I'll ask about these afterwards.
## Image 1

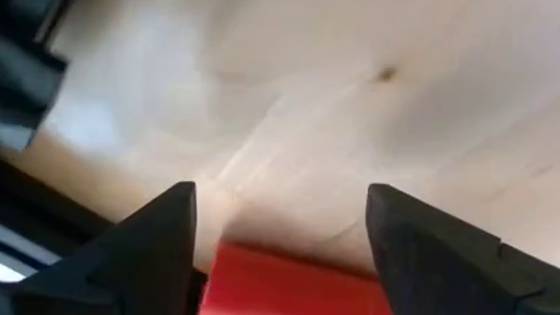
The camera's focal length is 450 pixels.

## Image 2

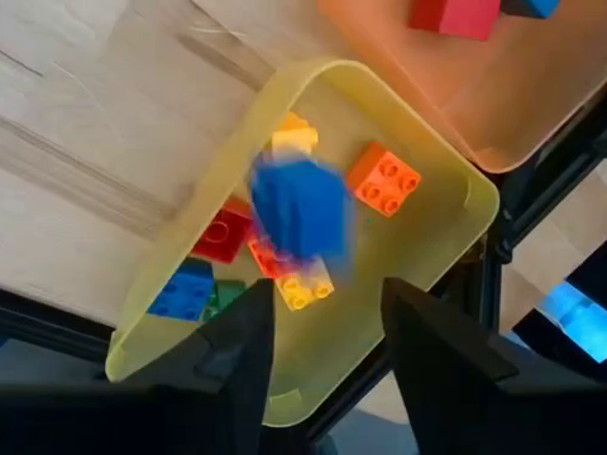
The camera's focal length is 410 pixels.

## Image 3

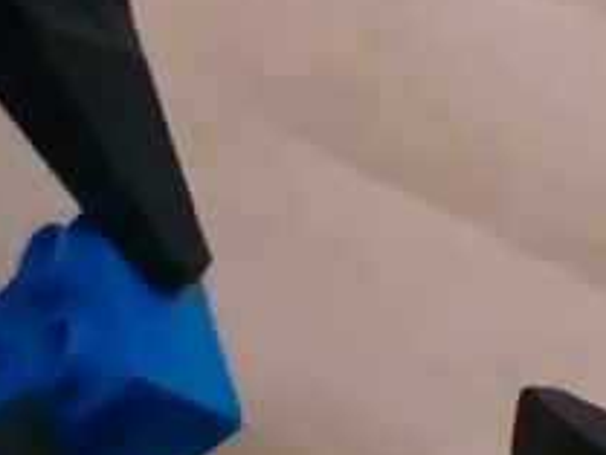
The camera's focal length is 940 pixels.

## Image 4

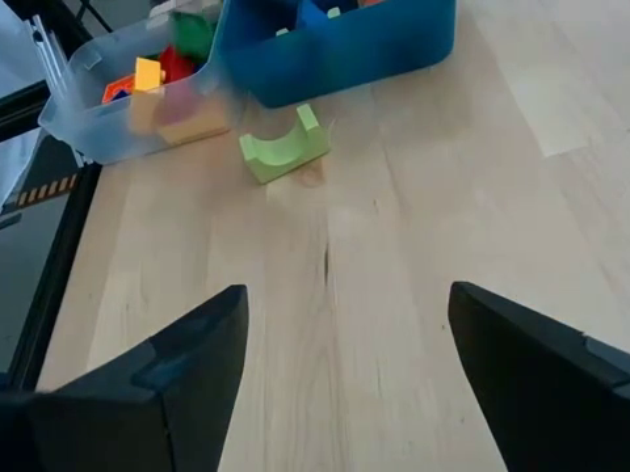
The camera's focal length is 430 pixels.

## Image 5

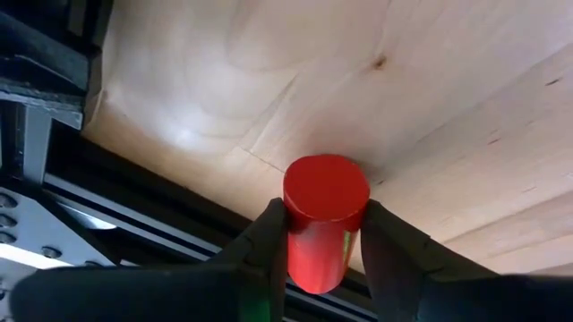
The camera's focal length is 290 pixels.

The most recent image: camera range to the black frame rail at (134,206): 5in
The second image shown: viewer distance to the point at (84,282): 9in
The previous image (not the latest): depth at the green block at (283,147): 13in
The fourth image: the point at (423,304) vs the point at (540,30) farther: the point at (540,30)
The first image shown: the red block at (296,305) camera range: 5in
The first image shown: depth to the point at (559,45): 4in
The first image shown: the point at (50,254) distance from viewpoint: 5in
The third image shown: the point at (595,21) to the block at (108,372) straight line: 11in
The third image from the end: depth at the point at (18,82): 5in
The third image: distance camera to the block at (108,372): 4in
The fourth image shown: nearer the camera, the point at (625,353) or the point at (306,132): the point at (625,353)
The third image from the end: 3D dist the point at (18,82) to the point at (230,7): 10in
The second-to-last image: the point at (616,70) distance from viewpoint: 11in
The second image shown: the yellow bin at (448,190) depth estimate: 9in
